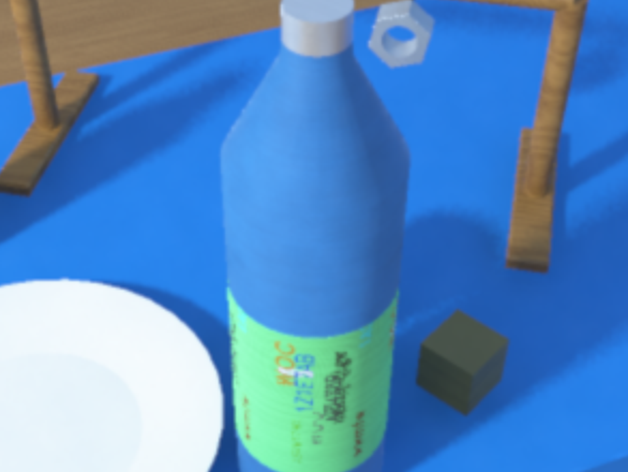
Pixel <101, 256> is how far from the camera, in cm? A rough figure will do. 79cm
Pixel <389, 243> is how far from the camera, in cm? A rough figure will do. 50cm
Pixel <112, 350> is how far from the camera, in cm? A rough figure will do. 71cm
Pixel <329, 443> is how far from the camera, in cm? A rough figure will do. 58cm
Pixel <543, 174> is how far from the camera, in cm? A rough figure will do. 81cm
